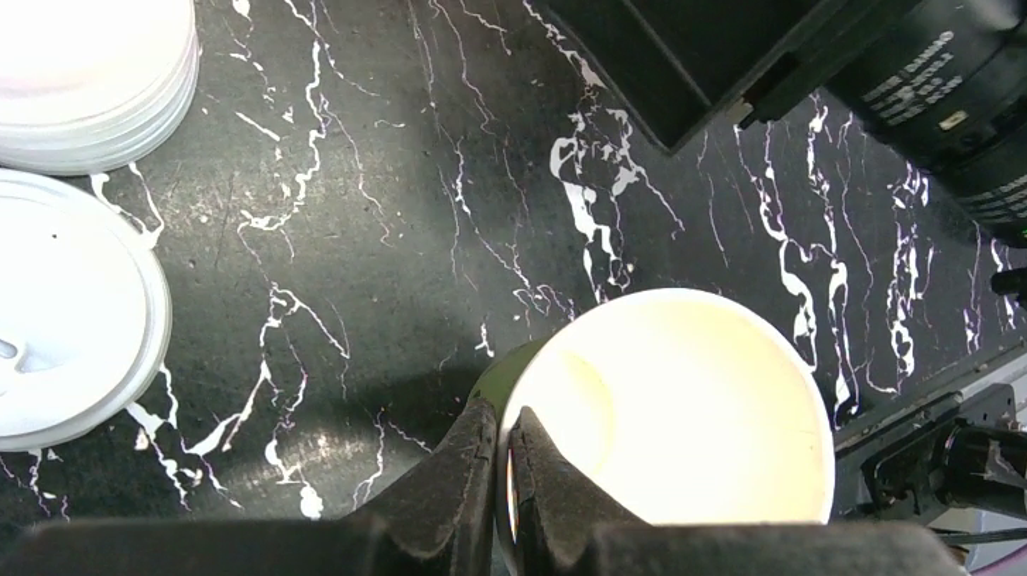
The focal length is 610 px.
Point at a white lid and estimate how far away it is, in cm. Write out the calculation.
Position in the image: (45, 292)
Edges: (47, 178), (47, 445)
Apparent size = 445 - 178 = 267 px
Actual size: about 8.6 cm
Depth = focal length * actual size / apparent size = 610 * 8.6 / 267 = 19.6 cm
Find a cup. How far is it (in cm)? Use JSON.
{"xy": [670, 394], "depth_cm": 18.1}
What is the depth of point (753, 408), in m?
0.164
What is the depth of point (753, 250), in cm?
36.4
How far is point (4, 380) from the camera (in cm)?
18.4
